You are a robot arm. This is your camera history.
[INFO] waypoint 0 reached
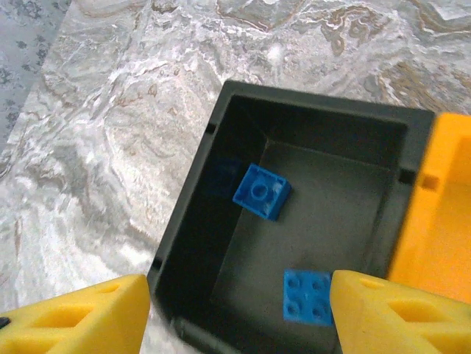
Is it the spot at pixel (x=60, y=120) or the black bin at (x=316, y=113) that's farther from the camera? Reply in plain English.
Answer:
It would be the spot at pixel (x=60, y=120).
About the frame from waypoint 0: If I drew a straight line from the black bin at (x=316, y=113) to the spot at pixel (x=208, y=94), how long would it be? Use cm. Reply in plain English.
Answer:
They're about 15.4 centimeters apart.
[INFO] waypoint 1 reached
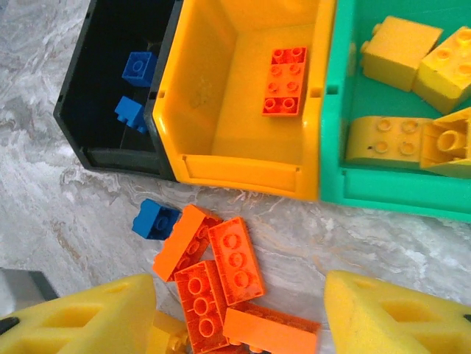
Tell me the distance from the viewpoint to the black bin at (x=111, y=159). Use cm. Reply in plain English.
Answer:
That's 28.0 centimeters.
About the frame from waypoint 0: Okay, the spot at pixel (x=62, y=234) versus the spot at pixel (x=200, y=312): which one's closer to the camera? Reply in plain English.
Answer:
It looks like the spot at pixel (x=200, y=312) is nearer.
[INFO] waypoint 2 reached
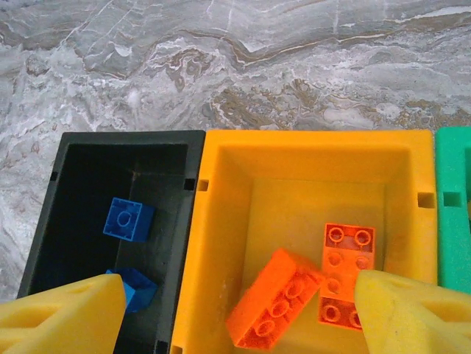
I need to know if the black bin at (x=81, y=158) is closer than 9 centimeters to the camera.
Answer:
No
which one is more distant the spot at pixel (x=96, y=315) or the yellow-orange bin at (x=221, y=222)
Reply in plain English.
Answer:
The yellow-orange bin at (x=221, y=222) is further.
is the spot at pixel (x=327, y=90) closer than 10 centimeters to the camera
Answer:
No
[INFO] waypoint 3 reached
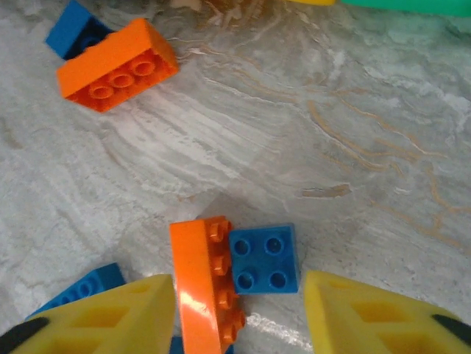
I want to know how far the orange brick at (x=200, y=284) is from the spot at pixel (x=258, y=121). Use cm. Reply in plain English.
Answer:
The distance is about 9.2 centimeters.
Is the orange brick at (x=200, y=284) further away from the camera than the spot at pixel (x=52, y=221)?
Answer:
No
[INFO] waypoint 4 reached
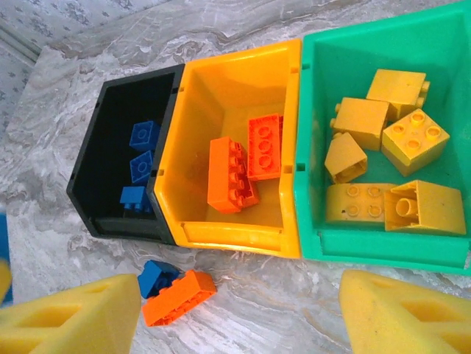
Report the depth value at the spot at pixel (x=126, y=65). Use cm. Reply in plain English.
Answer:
Depth: 48.4 centimeters.
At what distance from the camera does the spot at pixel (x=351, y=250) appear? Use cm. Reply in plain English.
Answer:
I'd estimate 20.6 centimeters.
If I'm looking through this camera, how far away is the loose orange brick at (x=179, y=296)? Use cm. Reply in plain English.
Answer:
25.7 centimeters from the camera.
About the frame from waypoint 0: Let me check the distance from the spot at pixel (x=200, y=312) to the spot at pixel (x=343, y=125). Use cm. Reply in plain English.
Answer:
Estimated: 16.5 centimeters.
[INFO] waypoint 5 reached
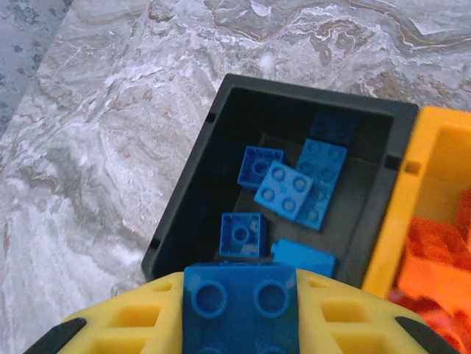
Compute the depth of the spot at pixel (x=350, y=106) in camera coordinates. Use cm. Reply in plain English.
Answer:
Its depth is about 16.1 centimeters.
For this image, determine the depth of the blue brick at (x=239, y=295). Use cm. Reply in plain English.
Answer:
7.1 centimeters.
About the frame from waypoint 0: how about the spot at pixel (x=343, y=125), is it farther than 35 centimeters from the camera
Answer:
No
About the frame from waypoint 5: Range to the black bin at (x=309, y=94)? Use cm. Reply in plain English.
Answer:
That's 17.3 centimeters.
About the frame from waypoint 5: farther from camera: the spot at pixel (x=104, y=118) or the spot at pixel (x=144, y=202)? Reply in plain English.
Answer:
The spot at pixel (x=104, y=118) lies farther out.
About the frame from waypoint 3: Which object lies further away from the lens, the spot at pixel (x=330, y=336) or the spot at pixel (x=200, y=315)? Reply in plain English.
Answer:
Looks like the spot at pixel (x=200, y=315).
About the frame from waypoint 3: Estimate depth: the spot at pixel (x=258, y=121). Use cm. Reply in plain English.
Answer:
That's 16.4 centimeters.
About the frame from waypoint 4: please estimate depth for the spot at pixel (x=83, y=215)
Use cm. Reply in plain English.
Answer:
About 31.3 centimeters.
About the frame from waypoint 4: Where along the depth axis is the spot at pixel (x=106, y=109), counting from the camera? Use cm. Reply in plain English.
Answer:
About 34.0 centimeters.
